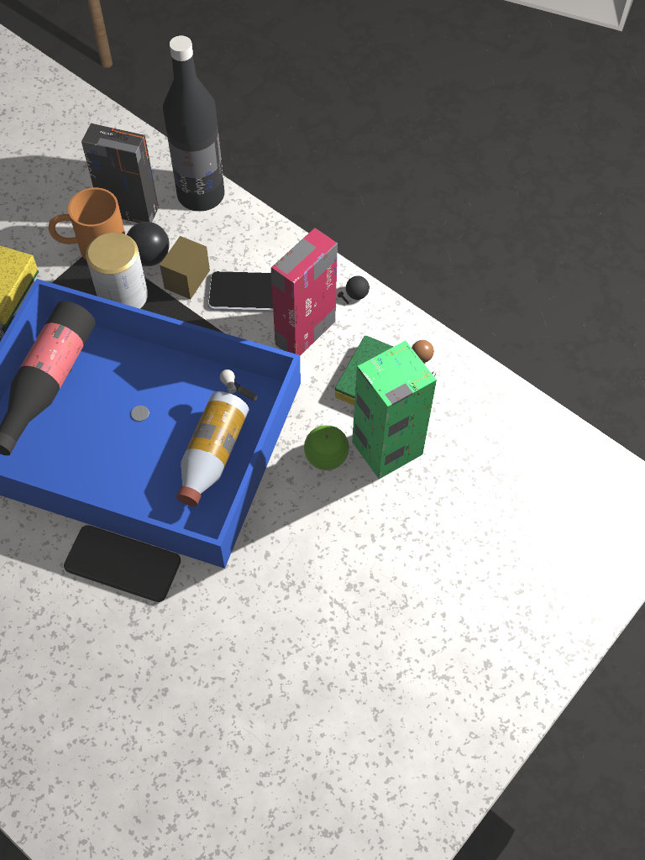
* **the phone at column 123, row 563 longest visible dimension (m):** 0.14
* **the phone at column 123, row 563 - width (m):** 0.07
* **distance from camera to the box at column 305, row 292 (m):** 1.48
